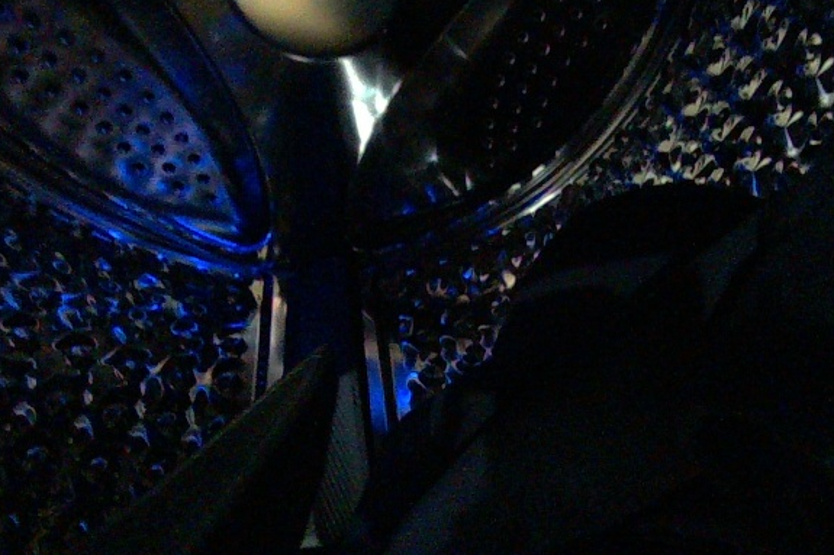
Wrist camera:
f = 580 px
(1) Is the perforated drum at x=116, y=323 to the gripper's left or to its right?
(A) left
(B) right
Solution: (A) left
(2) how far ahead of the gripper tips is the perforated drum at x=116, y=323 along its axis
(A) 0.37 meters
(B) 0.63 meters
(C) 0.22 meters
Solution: (C) 0.22 meters
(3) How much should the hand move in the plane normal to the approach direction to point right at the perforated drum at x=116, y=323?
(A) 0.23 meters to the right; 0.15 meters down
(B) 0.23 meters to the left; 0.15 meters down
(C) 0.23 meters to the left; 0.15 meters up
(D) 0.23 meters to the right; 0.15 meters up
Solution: (B) 0.23 meters to the left; 0.15 meters down
